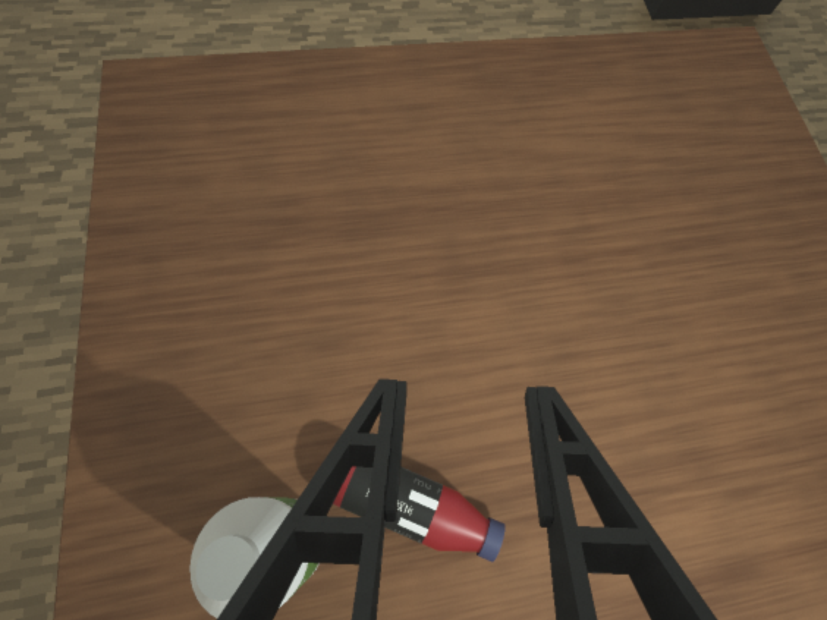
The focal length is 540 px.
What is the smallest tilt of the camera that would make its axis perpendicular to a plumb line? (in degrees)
71

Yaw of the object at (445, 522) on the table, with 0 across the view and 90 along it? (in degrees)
23

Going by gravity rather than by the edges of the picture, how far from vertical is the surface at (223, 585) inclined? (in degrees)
90

